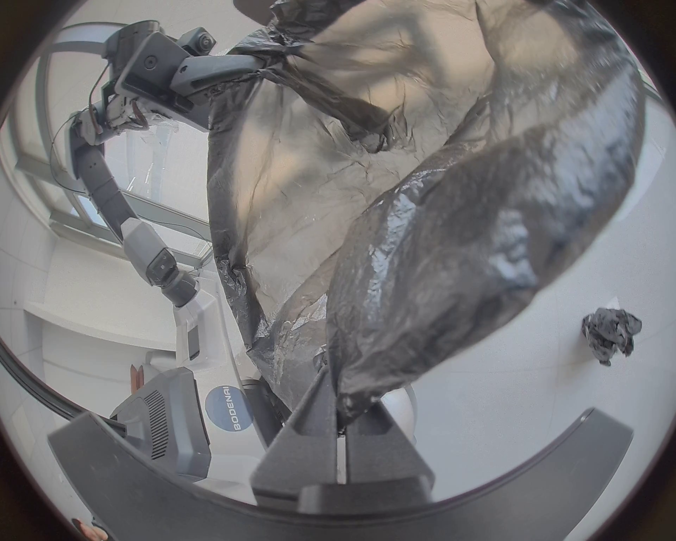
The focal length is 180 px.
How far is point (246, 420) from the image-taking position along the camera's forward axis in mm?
208

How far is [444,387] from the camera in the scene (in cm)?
35.4

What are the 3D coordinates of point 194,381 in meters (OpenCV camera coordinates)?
(-0.222, 0.169, 0.210)

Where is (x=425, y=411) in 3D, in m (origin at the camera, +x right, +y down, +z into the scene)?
(0.219, 0.346, 0.356)

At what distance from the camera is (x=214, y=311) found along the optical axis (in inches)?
14.80

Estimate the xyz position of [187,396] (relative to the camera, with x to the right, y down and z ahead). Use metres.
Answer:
(-0.216, 0.178, 0.181)

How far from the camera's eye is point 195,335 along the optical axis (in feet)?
1.073

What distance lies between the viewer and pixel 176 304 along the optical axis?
361 mm

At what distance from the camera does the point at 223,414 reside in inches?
7.63

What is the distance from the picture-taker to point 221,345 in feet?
1.017

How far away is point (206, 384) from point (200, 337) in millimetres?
140

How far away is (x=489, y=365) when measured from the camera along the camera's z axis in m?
0.304

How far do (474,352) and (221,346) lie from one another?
54.7 centimetres

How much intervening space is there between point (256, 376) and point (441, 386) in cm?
46.8

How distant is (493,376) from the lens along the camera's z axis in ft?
0.959
